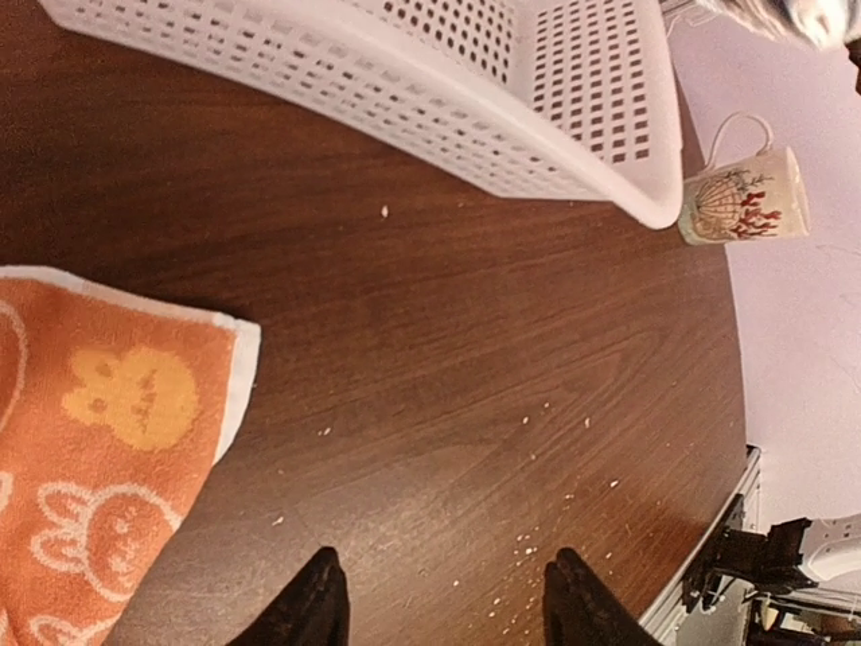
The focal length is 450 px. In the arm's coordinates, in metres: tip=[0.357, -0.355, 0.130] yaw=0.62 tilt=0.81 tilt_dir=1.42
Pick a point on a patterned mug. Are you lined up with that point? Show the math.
Patterned mug: pixel (751, 198)
Spot straight below the gripper: (287, 478)
Gap right in the image ~ 0.376 m
Gap up in the image ~ 0.217 m
Image right, in the arm's axes = (cos(yaw), sin(yaw)) = (cos(0.62), sin(0.62)) = (0.814, 0.581)
Image up, in the arm's axes = (-sin(yaw), cos(yaw)) = (-0.581, 0.814)
Move = gap right * image right + gap up * image up = 0.376 * (0.814, 0.581) + 0.217 * (-0.581, 0.814) = (0.180, 0.395) m
New position = tip + move = (0.357, -0.355) + (0.180, 0.395) = (0.537, 0.040) m
Length of the move = sqrt(0.180**2 + 0.395**2) = 0.434 m
Lined up (within 0.02 m)? 0.434 >= 0.02, so no
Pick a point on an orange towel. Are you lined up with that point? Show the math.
Orange towel: pixel (127, 389)
Spot straight below the gripper: (287, 478)
Gap right in the image ~ -0.071 m
Gap up in the image ~ 0.037 m
Image right, in the arm's axes = (cos(yaw), sin(yaw)) = (cos(0.62), sin(0.62)) = (0.814, 0.581)
Image up, in the arm's axes = (-sin(yaw), cos(yaw)) = (-0.581, 0.814)
Move = gap right * image right + gap up * image up = -0.071 * (0.814, 0.581) + 0.037 * (-0.581, 0.814) = (-0.079, -0.011) m
New position = tip + move = (0.357, -0.355) + (-0.079, -0.011) = (0.278, -0.366) m
Length of the move = sqrt((-0.079)**2 + (-0.011)**2) = 0.080 m
Lined up (within 0.02 m)? 0.080 >= 0.02, so no
